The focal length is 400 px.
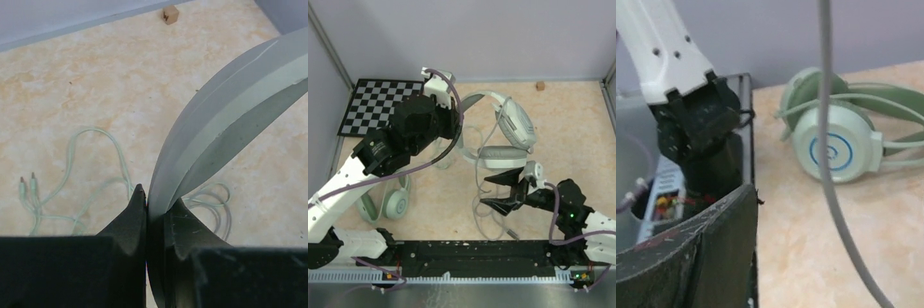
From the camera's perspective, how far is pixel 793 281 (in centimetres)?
41.1

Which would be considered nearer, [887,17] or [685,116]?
[685,116]

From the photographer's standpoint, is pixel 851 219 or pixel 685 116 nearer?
pixel 685 116

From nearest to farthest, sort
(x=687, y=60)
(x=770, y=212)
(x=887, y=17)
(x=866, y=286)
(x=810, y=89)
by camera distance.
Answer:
(x=866, y=286) < (x=687, y=60) < (x=770, y=212) < (x=810, y=89) < (x=887, y=17)

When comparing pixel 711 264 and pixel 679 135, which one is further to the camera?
pixel 679 135

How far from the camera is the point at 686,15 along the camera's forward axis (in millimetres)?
724

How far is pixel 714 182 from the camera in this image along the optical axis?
1.660ft

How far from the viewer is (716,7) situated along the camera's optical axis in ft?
2.34

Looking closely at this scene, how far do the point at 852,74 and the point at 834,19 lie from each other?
0.10m

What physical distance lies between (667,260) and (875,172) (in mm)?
447

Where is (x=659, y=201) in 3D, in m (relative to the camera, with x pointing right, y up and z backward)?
(-0.135, -0.059, -0.547)

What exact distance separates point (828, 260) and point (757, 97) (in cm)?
37.3

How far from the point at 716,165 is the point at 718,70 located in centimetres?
34.1

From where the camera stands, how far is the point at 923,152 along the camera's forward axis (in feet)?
1.69

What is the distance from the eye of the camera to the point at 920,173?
0.49m

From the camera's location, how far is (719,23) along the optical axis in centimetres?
73.3

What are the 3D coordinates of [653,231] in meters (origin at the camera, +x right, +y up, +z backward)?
(-0.131, -0.088, -0.503)

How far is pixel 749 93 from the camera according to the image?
0.73m

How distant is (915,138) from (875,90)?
117 millimetres

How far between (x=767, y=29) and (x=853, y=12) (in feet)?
0.52

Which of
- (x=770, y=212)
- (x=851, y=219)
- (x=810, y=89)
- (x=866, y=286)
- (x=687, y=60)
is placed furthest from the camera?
(x=810, y=89)

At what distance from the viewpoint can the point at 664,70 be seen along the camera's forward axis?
415 mm

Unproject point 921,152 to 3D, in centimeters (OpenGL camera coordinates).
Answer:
(20.3, 0.1, -51.7)
